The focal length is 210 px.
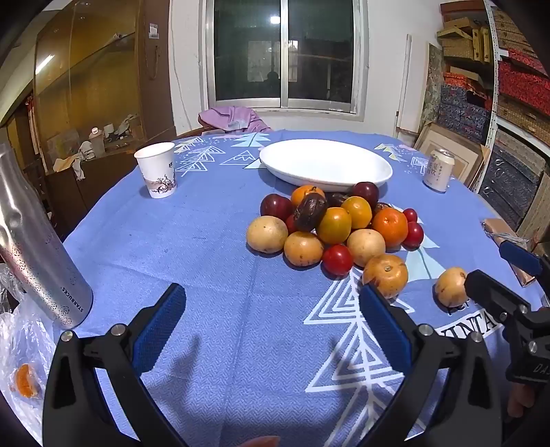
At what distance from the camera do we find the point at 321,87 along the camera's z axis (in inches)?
51.18

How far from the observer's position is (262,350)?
144mm

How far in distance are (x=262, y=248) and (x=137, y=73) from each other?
120.0 cm

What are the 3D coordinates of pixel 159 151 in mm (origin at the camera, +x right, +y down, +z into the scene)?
(-201, -135, 324)

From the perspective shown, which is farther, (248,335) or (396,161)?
(396,161)

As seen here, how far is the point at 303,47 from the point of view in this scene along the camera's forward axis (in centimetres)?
109.9

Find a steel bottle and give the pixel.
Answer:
(38, 251)

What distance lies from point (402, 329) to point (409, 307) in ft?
0.44

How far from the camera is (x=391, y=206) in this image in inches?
12.19

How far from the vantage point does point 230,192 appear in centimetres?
33.8

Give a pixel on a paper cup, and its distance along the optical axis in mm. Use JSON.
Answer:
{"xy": [157, 169], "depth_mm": 298}

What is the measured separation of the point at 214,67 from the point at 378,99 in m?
1.24

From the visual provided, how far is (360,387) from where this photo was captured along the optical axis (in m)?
0.11

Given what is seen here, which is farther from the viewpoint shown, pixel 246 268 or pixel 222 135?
pixel 222 135

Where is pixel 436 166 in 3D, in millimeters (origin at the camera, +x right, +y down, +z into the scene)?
(355, -130, 339)

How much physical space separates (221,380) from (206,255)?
13.6cm

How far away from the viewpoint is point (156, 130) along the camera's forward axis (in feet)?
3.55

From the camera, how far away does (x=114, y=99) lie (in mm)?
878
